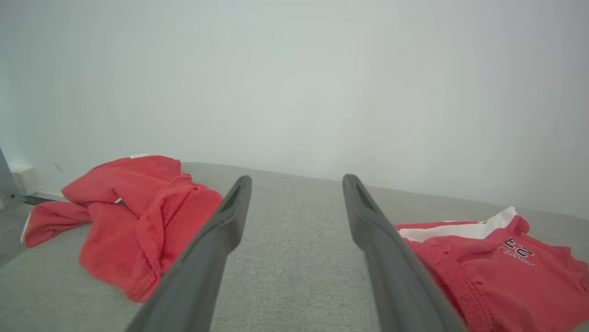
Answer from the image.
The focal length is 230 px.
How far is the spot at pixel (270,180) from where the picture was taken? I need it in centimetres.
That's 43.6 centimetres.

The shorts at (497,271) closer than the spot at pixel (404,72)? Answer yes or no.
yes

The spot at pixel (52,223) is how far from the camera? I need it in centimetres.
I'd say 26.6 centimetres.

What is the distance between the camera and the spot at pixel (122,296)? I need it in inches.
The spot at pixel (122,296) sits about 8.0 inches away.

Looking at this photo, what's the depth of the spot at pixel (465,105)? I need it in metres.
Its depth is about 0.543 metres.

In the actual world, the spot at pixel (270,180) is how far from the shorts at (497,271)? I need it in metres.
roughly 0.346 metres

